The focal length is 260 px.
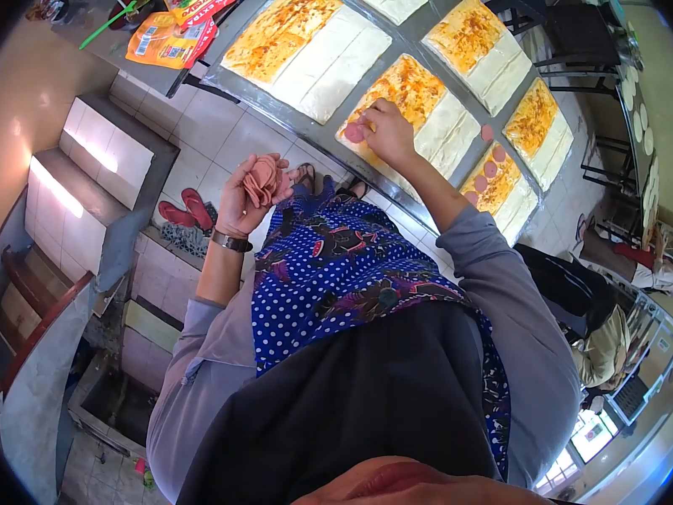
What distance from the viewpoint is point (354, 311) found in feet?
0.628

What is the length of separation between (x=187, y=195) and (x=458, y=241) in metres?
1.286

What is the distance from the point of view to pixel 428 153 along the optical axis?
487mm

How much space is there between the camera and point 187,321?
13.86 inches

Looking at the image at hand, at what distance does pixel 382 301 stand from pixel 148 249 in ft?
4.701

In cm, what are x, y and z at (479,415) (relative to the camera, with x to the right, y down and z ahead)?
(9.2, 10.6, 12.4)

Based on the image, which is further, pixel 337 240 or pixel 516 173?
pixel 516 173

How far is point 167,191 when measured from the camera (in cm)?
116.0

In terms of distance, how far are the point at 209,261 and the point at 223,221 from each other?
0.064 m

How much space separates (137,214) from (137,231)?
15.2cm

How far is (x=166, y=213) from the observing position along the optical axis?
1200 millimetres

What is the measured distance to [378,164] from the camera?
1.622 feet

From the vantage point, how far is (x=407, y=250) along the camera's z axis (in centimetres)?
34.9

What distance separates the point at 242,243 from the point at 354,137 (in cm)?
28.0

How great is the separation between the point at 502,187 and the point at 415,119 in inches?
11.60

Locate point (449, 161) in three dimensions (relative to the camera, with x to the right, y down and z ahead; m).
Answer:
(0.243, -0.197, 0.495)

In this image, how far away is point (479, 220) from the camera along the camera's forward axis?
1.093 ft

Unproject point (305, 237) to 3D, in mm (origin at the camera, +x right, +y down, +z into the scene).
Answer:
(-40, -19, 332)

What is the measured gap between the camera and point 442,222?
1.233ft
